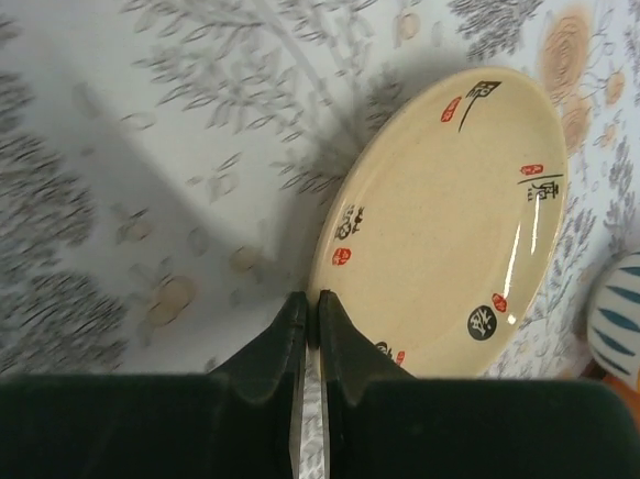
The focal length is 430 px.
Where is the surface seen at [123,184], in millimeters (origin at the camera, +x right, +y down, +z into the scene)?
(-52, -15, 115)

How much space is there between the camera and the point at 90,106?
10.4cm

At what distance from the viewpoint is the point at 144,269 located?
0.126m

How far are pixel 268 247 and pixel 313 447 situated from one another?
10.8 cm

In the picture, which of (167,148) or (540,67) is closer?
(167,148)

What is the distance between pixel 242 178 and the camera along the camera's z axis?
0.133m

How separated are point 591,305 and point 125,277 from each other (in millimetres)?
308

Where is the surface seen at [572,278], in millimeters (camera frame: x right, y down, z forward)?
(170, 26, 289)

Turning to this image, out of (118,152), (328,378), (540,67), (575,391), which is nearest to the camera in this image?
(575,391)

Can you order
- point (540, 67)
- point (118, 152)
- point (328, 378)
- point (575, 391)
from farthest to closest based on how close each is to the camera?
point (540, 67), point (118, 152), point (328, 378), point (575, 391)

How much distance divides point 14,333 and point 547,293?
11.02 inches

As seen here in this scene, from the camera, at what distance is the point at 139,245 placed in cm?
12.2

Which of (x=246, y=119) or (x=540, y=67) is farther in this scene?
(x=540, y=67)

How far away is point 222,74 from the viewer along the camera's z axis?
0.119 meters

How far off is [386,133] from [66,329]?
0.114 metres

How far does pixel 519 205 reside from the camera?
0.210 meters

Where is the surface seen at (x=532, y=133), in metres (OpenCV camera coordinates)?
(0.092, -0.046, 0.186)

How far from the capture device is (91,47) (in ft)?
0.330

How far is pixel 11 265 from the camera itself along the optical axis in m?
0.106

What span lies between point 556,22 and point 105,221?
200 mm

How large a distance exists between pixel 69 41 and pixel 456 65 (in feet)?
0.429

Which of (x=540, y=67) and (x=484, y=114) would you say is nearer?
(x=484, y=114)

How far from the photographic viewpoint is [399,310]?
0.187 meters
